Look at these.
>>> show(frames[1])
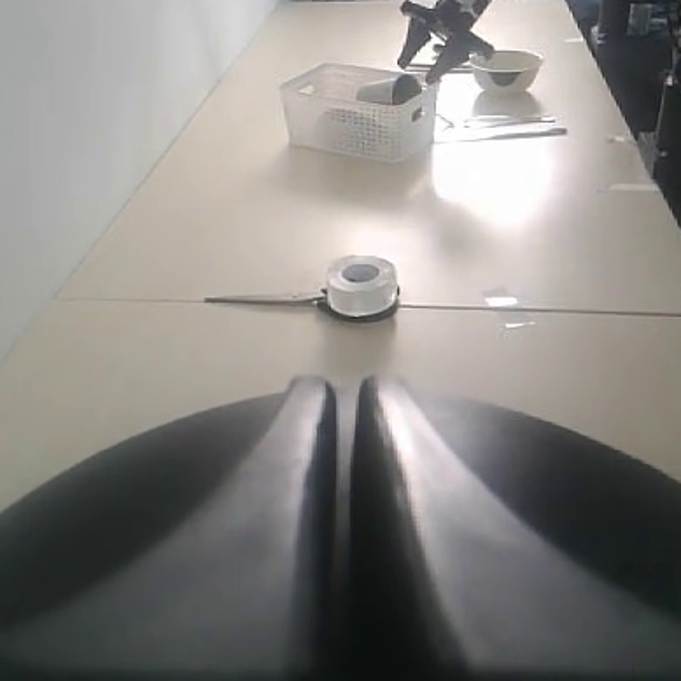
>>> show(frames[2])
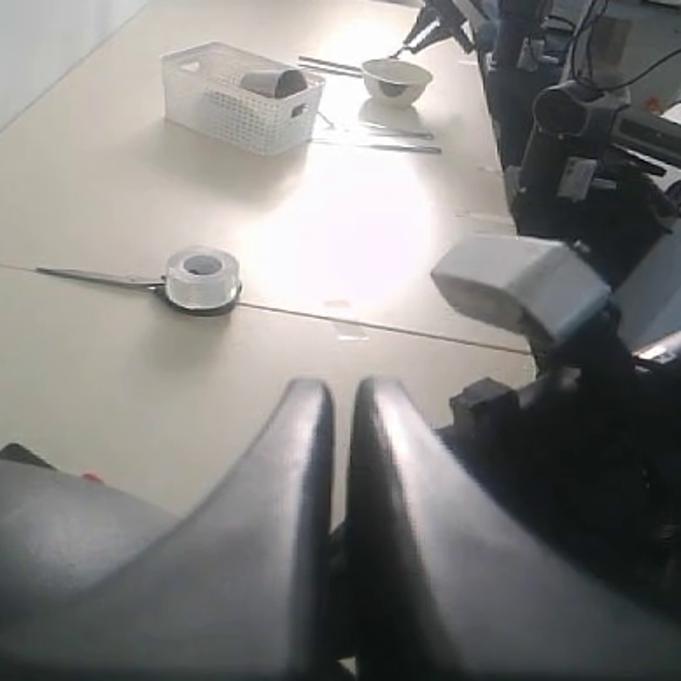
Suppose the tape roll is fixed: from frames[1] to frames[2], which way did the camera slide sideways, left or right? Right
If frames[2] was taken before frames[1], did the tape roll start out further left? Yes
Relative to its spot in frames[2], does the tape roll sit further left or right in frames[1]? Right
